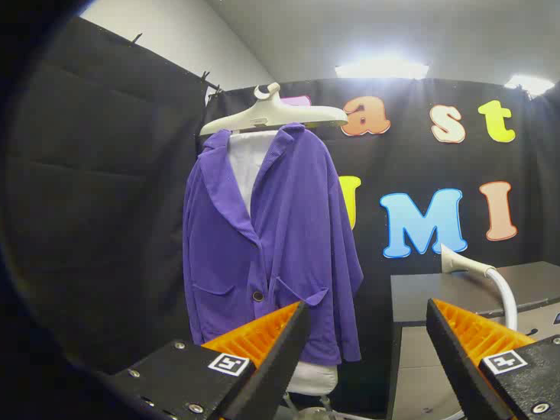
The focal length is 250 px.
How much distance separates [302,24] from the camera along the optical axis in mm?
2114

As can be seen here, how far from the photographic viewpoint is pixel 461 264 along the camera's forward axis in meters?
0.507

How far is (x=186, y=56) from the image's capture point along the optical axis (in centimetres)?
164.1

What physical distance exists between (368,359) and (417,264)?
1.664 ft

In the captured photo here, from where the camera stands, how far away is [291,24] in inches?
84.04

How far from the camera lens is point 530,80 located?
1.650 m

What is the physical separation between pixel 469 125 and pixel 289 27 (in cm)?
255.0

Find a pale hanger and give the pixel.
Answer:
(274,114)

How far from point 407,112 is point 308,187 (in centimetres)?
83.2

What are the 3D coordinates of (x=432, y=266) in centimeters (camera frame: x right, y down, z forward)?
(56.6, 26.6, 81.3)

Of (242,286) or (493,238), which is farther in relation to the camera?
(493,238)

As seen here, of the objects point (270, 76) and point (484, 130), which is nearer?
point (484, 130)

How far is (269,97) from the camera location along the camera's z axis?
1.800 feet

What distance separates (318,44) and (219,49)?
1252 mm

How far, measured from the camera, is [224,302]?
47.5cm

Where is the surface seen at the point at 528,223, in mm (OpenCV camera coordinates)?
(1031, 88, 675)

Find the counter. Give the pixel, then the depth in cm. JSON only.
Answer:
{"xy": [528, 287], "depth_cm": 31.9}

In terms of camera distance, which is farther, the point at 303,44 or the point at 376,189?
the point at 303,44

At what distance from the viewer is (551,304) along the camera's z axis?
0.735 feet
